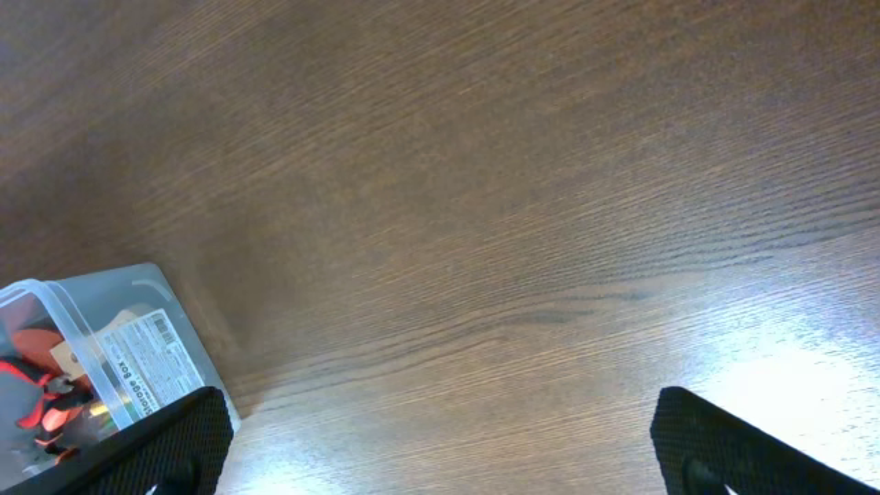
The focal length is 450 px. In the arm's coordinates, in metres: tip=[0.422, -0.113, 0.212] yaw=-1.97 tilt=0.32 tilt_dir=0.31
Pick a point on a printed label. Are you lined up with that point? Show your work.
Printed label: at (147, 358)
Where the gripper would land: (505, 237)
Error right in the image ≈ -0.249 m
Error up in the image ≈ -0.089 m
Image right, in the arm's axes = (cos(yaw), sin(yaw)) = (cos(-1.97), sin(-1.97)) = (-0.389, -0.921)
Image up, in the arm's axes = (-sin(yaw), cos(yaw)) = (0.921, -0.389)
Move = error right * image right + error up * image up = -0.249 * (-0.389, -0.921) + (-0.089) * (0.921, -0.389) = (0.015, 0.264) m
New position = tip + move = (0.422, -0.113) + (0.015, 0.264) = (0.437, 0.151) m
Length of the move = sqrt(0.015^2 + 0.264^2) = 0.264 m
Lined up (within 0.02 m)? 0.264 >= 0.02, so no
